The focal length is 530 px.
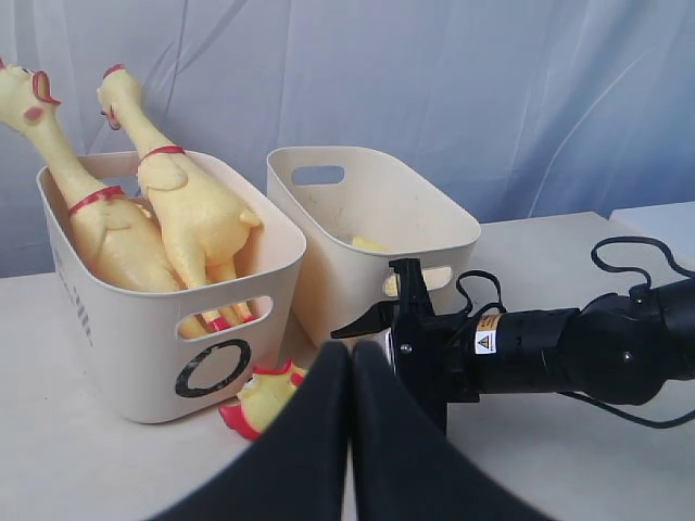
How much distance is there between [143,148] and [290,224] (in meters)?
0.180

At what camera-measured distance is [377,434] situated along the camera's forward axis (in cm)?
7.9

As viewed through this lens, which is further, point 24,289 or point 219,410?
point 24,289

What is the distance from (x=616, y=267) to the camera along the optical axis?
804 millimetres

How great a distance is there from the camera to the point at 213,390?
0.455 metres

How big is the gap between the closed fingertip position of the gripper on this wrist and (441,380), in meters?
0.275

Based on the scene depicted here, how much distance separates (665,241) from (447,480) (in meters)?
1.005

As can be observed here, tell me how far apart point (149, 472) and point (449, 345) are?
0.245 metres

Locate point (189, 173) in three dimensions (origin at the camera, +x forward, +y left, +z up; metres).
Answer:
(0.514, 0.150, 0.060)

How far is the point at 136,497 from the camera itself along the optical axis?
1.281ft

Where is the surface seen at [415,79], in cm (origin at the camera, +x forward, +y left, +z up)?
(83.1, -10.7, 24.3)

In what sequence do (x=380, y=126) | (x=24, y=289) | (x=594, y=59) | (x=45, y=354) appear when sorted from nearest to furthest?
(x=45, y=354) < (x=24, y=289) < (x=380, y=126) < (x=594, y=59)

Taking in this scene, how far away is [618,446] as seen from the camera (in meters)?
0.519

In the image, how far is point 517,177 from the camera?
1.049 metres

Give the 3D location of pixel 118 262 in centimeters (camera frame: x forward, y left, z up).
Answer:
(46.8, 19.8, -2.3)

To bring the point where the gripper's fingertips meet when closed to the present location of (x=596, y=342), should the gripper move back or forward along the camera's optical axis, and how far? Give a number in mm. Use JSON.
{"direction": "forward", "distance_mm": 206}

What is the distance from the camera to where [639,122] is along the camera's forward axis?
110.8 cm

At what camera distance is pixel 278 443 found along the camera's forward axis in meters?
0.076

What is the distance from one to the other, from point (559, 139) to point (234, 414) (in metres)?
0.855

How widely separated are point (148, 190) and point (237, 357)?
18.1cm

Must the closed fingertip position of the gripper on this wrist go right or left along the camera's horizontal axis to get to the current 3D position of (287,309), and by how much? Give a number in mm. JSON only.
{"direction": "left", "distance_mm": 53}

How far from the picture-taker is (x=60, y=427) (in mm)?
427

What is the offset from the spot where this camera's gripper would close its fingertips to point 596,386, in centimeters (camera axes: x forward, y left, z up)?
(20.7, -15.0, -6.0)

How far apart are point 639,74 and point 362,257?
0.856 metres

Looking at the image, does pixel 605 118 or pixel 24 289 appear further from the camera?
pixel 605 118

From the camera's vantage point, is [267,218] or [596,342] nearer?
[596,342]

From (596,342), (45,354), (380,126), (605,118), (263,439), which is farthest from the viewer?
(605,118)
